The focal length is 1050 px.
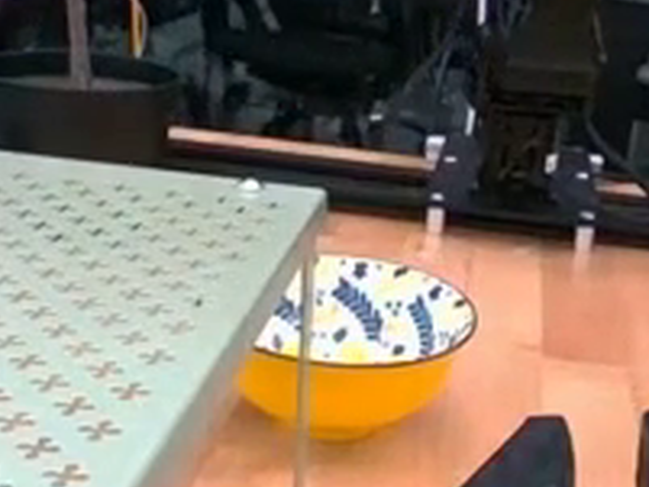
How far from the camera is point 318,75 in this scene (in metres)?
2.751

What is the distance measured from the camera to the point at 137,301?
0.256 m

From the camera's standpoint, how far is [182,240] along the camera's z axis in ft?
0.982

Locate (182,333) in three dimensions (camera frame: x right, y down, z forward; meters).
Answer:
(-0.030, 0.020, 0.242)

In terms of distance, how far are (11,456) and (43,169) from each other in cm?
17.9

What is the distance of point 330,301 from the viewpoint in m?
0.514

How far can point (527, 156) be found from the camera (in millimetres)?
747

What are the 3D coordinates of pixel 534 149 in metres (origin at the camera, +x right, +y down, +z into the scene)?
(0.152, -0.067, 0.743)

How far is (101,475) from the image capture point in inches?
7.38

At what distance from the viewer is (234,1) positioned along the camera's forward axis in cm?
285.8

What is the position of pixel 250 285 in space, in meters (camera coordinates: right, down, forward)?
(-0.017, 0.011, 0.271)

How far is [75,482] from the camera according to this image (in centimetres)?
18.5

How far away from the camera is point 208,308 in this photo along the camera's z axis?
0.256 metres

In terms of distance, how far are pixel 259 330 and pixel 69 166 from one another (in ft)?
0.421

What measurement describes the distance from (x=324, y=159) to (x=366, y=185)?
0.061m
